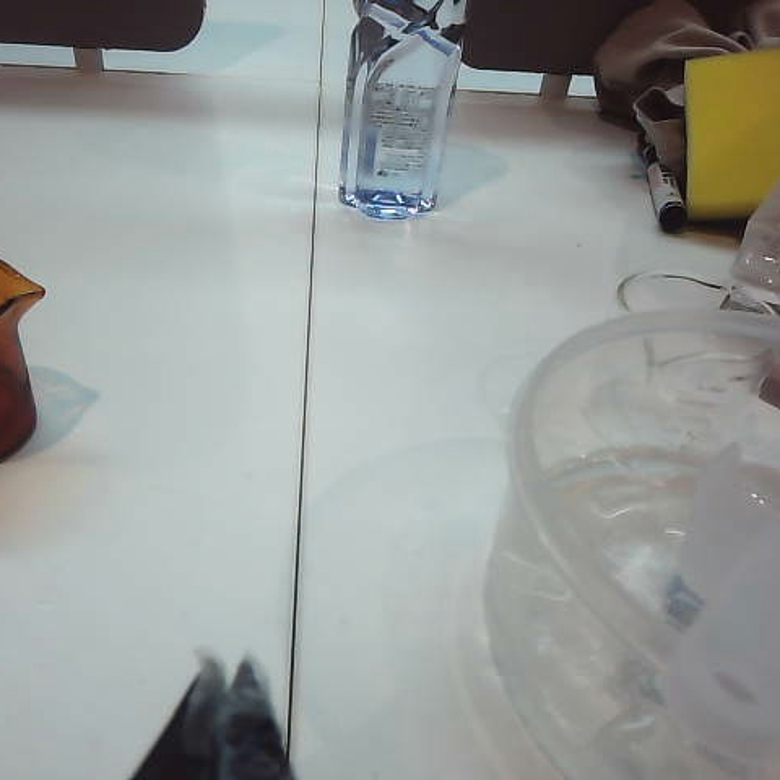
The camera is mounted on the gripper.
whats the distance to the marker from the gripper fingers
43.0 centimeters

